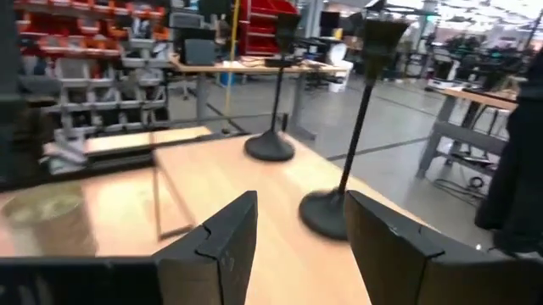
<question>The spot at pixel (444, 201) or the spot at pixel (293, 180), which one's closer?</question>
<answer>The spot at pixel (293, 180).</answer>
<question>The spot at pixel (105, 100) or the spot at pixel (307, 186), which one's closer?</question>
<answer>The spot at pixel (307, 186).</answer>
<question>The spot at pixel (162, 210) or the spot at pixel (176, 159), which one's closer?</question>
<answer>The spot at pixel (176, 159).</answer>
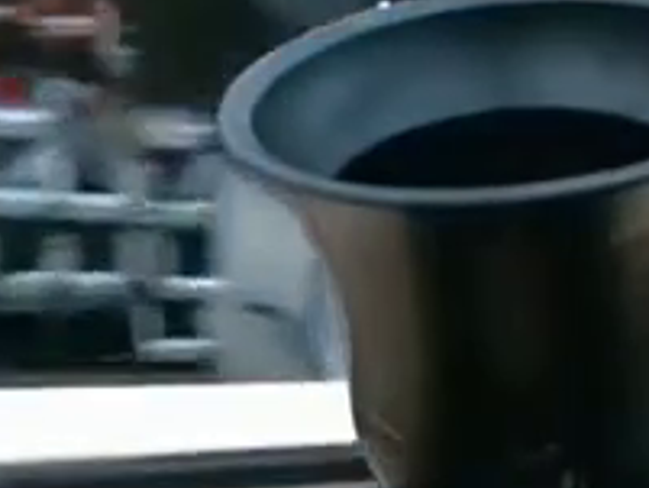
<question>The spot at pixel (595, 101) or the spot at pixel (292, 315), which one's closer?</question>
<answer>The spot at pixel (595, 101).</answer>
<question>The spot at pixel (172, 66) or the spot at pixel (266, 88), which one's closer?</question>
<answer>The spot at pixel (266, 88).</answer>
<question>The spot at pixel (75, 224) or the spot at pixel (498, 405), which one's closer?</question>
<answer>The spot at pixel (498, 405).</answer>
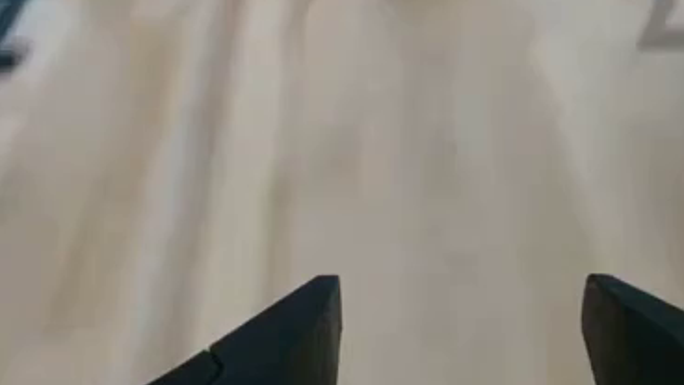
<question>The spot at pixel (162, 92) or the spot at pixel (625, 160), which one's closer?</question>
<answer>The spot at pixel (625, 160).</answer>
<question>The spot at pixel (153, 343) or the spot at pixel (155, 90), which one's closer?</question>
<answer>The spot at pixel (153, 343).</answer>
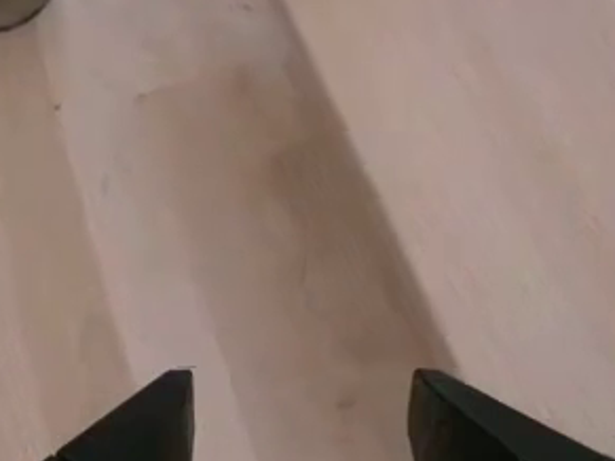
<question>The spot at pixel (129, 89) or the spot at pixel (599, 459), which one's closer?</question>
<answer>The spot at pixel (599, 459).</answer>
<question>The spot at pixel (170, 212) or the spot at pixel (459, 123), which one's closer?</question>
<answer>The spot at pixel (459, 123).</answer>
